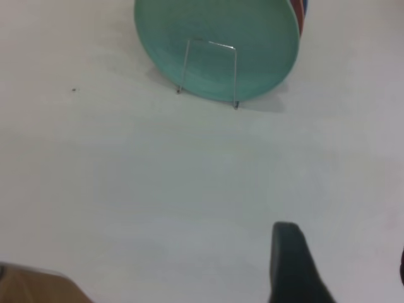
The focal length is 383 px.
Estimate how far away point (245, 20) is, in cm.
49.5
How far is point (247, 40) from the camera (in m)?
0.510
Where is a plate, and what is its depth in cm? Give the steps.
Location: (214, 26)
Endpoints: (148, 54), (296, 54)
Size in the image = 296 - 148 = 148 px
True size ~ 20.3 cm
Distance = focal length * true size / size in the image = 383 * 20.3 / 148 = 52.5 cm
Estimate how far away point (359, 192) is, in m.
0.479
